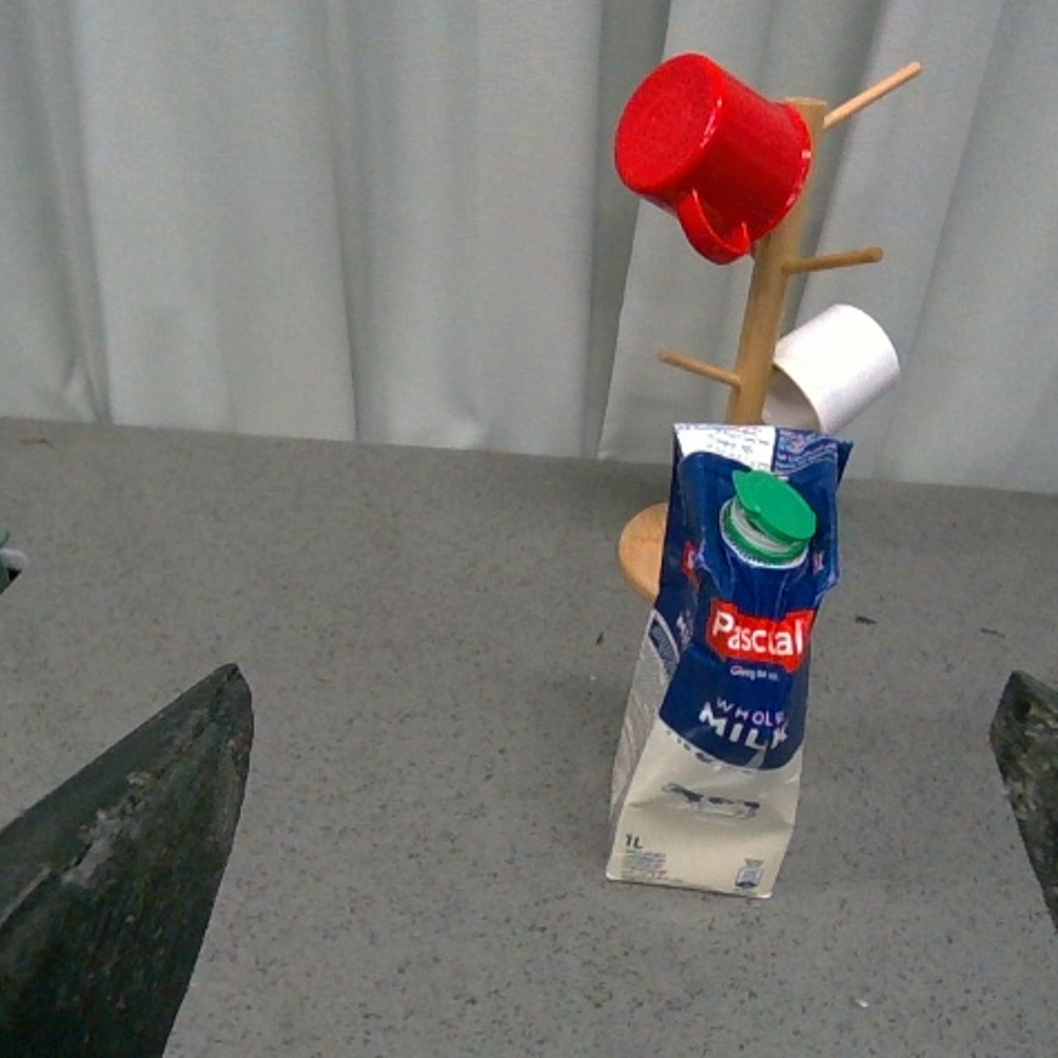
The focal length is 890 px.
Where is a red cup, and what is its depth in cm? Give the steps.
Pixel: (720, 154)
Edges: (643, 83), (785, 215)
Span in pixels = sqrt((785 - 643)^2 + (215 - 83)^2) = 194 px
Actual span: about 9.2 cm
Distance from the camera = focal length * actual span / span in pixels = 890 * 9.2 / 194 = 42.2 cm
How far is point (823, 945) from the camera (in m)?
0.378
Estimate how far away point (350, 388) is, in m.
0.703
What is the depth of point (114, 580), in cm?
55.8
